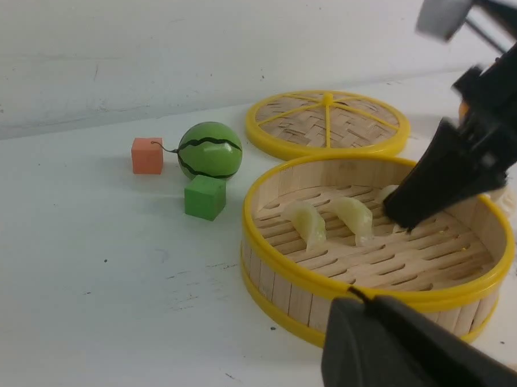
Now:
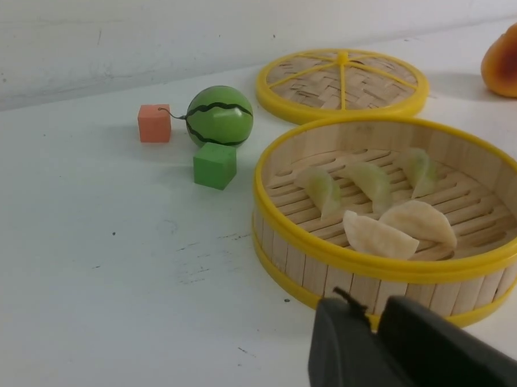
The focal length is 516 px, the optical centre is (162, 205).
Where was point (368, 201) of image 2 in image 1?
[352, 234]
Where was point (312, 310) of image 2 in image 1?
[298, 336]
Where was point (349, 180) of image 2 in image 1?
[333, 214]
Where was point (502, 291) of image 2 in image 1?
[479, 323]
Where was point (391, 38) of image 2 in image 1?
[374, 81]
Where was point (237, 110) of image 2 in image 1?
[227, 145]
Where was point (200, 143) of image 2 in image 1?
[191, 175]
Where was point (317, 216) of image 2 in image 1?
[303, 247]
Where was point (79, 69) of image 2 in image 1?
[75, 102]
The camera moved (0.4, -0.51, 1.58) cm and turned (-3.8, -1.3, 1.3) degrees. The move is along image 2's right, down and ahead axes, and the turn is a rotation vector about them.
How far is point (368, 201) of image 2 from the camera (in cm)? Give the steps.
Same point in image 1: (352, 234)
Lens distortion: small
Without the rotation = (352, 234) rotated by (3.8, 1.3, -1.3) degrees = (365, 195)
Disparity in y = 195 - 201 = -6 px, too small to triangulate
Depth: about 46.8 cm
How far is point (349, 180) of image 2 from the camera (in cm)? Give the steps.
Same point in image 1: (333, 214)
Lens distortion: small
Without the rotation = (333, 214) rotated by (3.8, 1.3, -1.3) degrees = (346, 176)
Disparity in y = 176 - 180 = -4 px, too small to triangulate
Depth: about 49.1 cm
